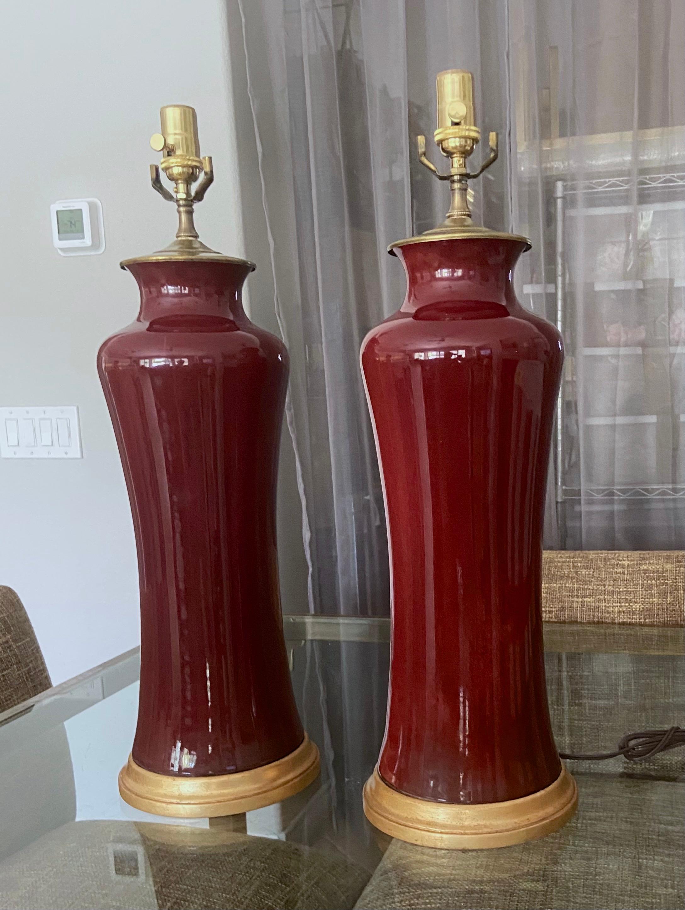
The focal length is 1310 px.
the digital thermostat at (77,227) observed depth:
2.381 meters
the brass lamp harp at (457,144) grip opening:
0.065 meters
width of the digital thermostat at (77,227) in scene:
0.108 meters
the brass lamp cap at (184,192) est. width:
0.052 meters
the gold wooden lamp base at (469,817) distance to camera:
1.069 meters
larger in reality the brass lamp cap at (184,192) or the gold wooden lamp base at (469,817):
The gold wooden lamp base
